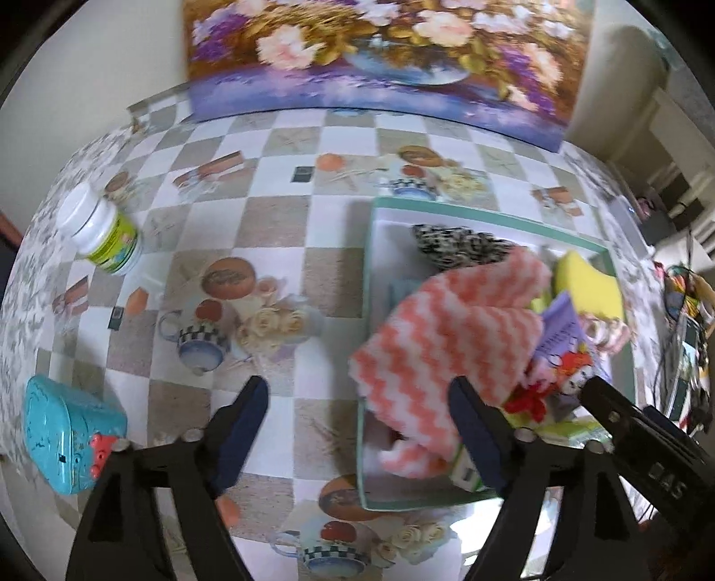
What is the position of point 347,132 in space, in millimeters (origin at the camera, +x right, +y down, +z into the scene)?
(-10, -211, 285)

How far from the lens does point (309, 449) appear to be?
0.573 feet

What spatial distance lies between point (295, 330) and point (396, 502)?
0.144 metres

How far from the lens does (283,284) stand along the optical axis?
216 millimetres

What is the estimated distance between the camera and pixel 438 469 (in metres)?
0.143

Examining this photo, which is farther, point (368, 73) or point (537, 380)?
point (368, 73)

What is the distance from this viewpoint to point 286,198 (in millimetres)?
246

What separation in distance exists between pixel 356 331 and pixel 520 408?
0.139 m

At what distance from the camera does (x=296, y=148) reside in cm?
27.2

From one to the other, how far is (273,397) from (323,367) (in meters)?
0.044

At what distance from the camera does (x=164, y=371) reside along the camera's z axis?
0.605ft

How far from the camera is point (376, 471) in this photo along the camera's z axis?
0.551ft

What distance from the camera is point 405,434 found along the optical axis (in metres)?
0.142

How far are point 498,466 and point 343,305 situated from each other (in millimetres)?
166

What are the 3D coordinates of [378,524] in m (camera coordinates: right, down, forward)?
(0.017, 0.160, 0.156)

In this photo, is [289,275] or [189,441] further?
[289,275]

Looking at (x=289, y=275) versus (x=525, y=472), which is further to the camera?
(x=289, y=275)

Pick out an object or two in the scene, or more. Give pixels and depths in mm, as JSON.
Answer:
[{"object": "fluffy pink zigzag cloth", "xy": [452, 340], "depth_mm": 151}]
